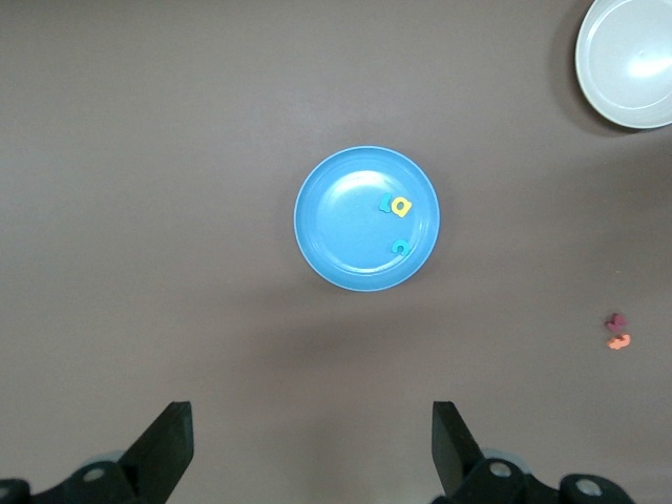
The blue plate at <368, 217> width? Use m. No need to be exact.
Somewhere near 0.20 m.
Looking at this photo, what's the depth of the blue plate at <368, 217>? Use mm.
Roughly 568 mm.
